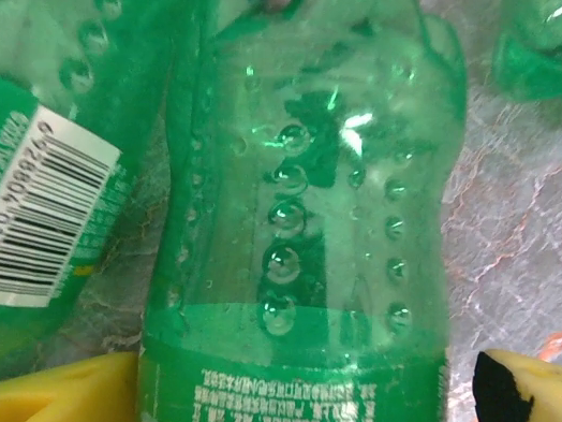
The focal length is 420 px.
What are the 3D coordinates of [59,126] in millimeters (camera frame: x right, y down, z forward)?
(-35, -13, 67)

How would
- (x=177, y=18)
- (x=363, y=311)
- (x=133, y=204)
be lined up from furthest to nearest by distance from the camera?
(x=133, y=204) → (x=177, y=18) → (x=363, y=311)

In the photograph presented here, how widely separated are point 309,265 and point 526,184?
0.098 metres

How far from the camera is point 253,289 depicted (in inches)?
2.56

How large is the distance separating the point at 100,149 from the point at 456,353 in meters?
0.110

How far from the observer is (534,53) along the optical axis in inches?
4.04

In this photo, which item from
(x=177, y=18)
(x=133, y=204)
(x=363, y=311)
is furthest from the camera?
(x=133, y=204)

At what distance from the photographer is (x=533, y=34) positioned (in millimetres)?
99

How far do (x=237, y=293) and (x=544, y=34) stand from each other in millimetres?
93

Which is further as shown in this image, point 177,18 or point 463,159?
point 463,159

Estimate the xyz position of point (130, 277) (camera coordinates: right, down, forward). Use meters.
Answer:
(-0.041, 0.018, 0.115)

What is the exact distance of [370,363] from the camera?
0.061 meters

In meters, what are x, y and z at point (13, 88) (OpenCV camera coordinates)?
(-0.038, -0.017, 0.062)

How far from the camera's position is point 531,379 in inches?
2.85

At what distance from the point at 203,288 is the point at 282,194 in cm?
2.0

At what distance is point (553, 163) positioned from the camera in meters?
0.131

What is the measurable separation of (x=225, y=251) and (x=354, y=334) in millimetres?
24

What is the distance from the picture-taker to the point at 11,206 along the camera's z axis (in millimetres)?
63

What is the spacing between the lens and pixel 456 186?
127 mm

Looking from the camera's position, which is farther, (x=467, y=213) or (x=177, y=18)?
(x=467, y=213)

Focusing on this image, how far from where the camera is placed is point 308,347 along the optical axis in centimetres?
6.1

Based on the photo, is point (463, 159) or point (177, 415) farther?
point (463, 159)
